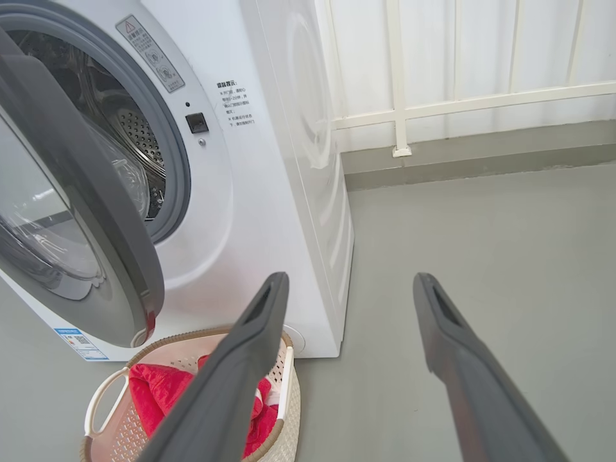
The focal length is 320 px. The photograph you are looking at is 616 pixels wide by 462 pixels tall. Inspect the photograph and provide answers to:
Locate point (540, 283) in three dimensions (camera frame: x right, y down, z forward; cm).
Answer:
(50.3, 11.5, 63.3)

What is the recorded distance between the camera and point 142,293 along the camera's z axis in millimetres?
306

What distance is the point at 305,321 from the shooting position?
1.773 ft

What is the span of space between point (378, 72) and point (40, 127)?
3.703 feet

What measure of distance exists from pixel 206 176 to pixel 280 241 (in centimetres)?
13.2

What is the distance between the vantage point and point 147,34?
0.35 meters

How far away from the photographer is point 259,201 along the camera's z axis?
42.3 centimetres

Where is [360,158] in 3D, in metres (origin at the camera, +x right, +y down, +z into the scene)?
(0.212, -0.287, 1.245)

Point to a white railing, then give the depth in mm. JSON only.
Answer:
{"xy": [507, 96], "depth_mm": 1061}

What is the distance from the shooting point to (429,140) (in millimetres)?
1309

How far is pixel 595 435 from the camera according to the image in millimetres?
390

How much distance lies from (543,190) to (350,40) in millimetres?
820

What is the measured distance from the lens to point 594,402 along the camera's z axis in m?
0.42

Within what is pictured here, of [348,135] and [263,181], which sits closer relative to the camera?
[263,181]

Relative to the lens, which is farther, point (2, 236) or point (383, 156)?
point (383, 156)

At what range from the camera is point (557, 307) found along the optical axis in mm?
574

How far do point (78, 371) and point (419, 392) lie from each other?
29.48 inches

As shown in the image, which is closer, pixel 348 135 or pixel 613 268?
pixel 613 268

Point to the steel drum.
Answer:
(138, 131)
